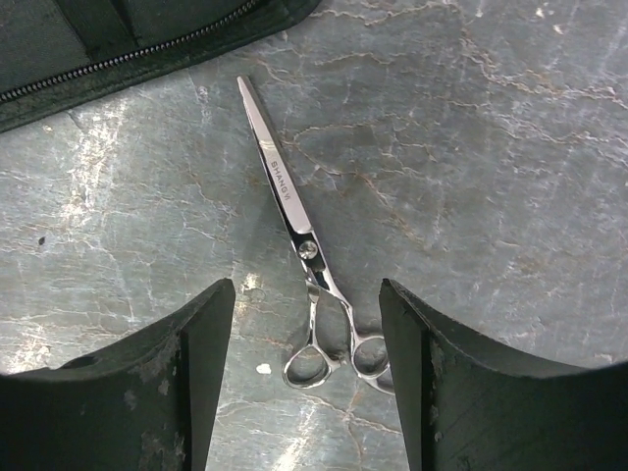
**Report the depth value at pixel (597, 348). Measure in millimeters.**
217 millimetres

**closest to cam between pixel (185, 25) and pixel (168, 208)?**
pixel (185, 25)

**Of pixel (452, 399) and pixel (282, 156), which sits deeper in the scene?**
pixel (282, 156)

